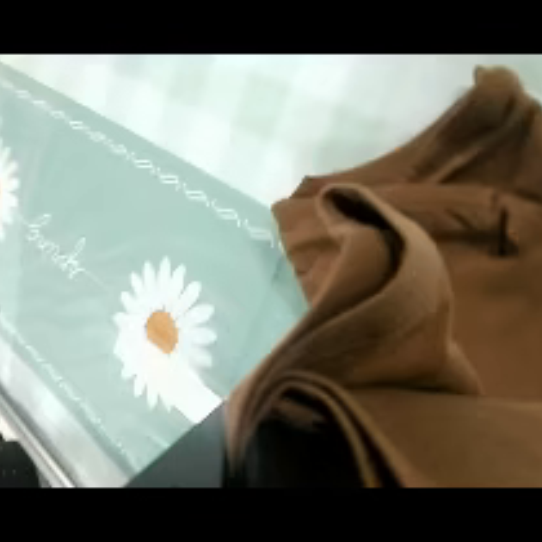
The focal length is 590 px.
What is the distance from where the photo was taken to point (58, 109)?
0.618m

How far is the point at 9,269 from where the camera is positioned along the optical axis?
681 millimetres

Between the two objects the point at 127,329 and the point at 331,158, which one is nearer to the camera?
the point at 331,158

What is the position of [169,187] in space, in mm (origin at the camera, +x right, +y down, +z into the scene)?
(-88, -72, 510)

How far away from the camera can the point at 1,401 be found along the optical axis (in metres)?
0.679

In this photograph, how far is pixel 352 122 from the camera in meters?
0.401

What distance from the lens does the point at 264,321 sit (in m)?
0.441

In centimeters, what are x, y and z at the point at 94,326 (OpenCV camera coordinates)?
(-17.5, 5.5, 57.4)

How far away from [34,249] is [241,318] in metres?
0.311

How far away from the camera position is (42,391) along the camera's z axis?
24.96 inches

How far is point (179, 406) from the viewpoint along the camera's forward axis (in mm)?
497

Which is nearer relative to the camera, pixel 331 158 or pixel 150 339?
pixel 331 158

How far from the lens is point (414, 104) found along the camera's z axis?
37.5cm

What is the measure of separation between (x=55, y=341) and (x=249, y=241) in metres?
0.288

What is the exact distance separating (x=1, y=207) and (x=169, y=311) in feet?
1.039

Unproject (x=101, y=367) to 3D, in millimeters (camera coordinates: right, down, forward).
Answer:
(-165, 95, 566)

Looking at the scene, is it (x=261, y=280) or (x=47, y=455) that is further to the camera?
(x=47, y=455)

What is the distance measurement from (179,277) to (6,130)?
0.343m

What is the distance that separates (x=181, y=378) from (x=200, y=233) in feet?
0.405

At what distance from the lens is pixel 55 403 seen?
618 mm

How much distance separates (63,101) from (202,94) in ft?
0.673
